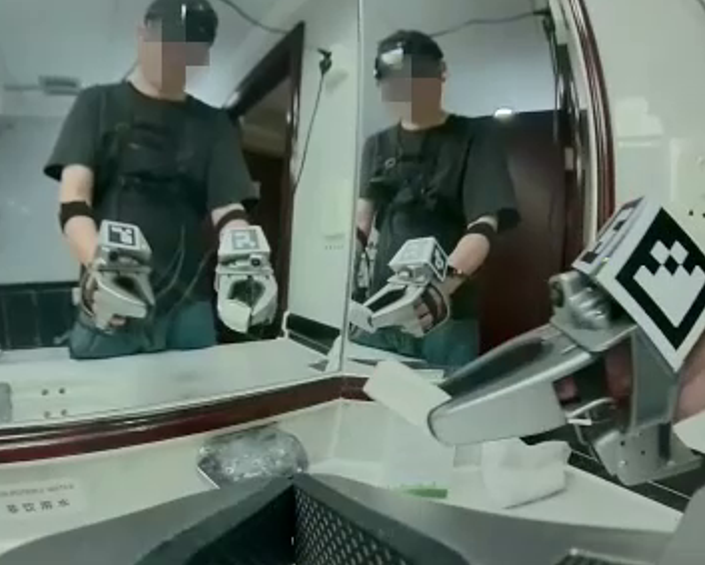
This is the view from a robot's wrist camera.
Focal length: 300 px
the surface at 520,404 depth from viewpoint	0.150 m
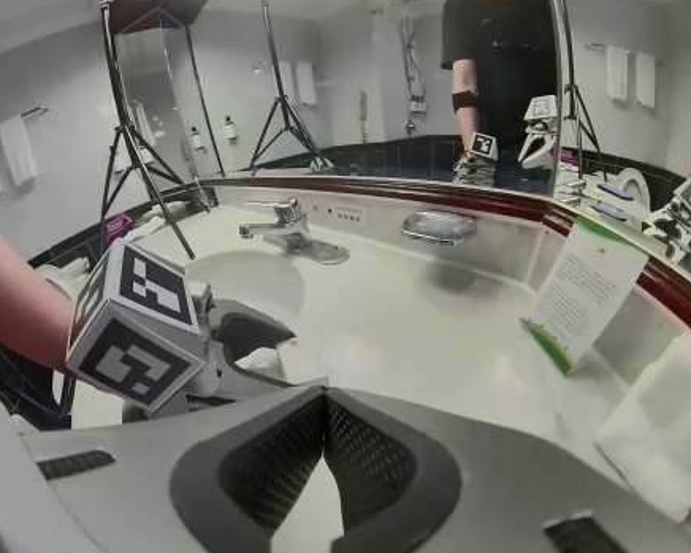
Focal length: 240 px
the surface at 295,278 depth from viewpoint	0.448 m
